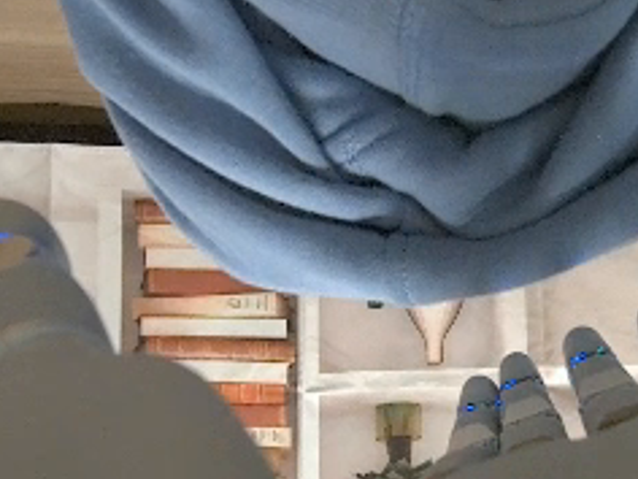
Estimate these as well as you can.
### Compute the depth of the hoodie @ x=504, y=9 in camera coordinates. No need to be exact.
13 cm

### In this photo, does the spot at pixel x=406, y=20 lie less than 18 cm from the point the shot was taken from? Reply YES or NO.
YES

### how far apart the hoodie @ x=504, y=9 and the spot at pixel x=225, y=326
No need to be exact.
45 cm

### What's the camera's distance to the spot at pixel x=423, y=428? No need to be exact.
51 cm

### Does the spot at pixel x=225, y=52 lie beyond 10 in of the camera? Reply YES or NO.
NO

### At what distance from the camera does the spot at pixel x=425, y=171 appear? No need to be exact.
16 cm

